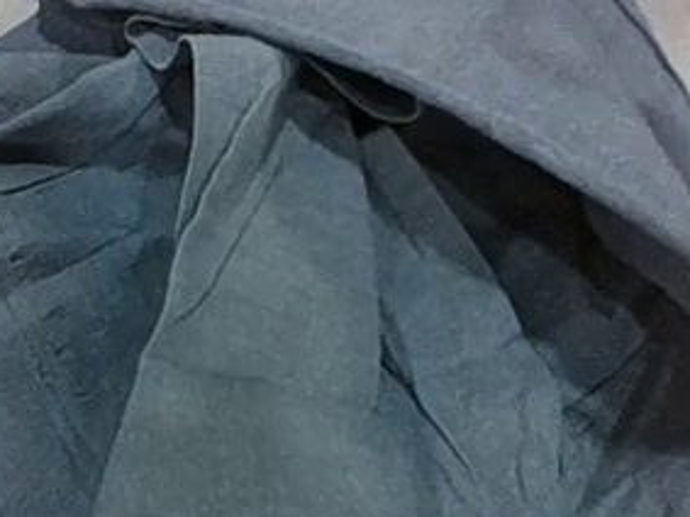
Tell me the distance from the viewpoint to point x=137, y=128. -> 28.1 cm
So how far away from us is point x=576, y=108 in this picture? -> 23.5 cm
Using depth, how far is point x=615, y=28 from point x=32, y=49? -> 22.7 cm
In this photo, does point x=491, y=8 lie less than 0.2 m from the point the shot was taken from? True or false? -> False
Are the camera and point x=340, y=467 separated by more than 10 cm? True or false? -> True
